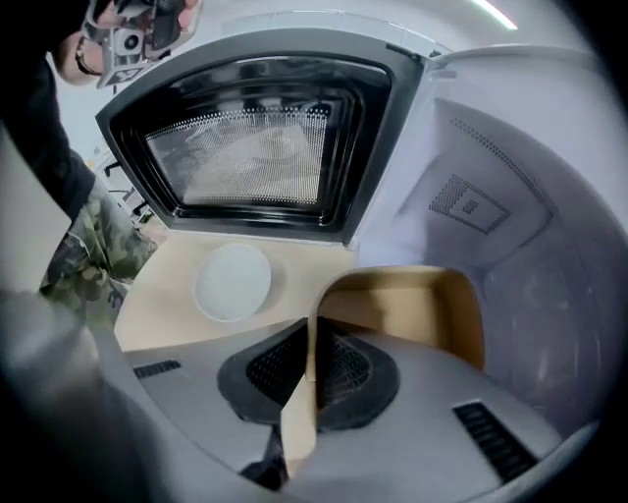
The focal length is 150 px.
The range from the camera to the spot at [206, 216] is 23.0 cm.
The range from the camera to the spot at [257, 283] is 21.3 cm.
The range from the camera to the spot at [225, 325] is 20.2 cm.
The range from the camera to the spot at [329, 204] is 21.3 cm.
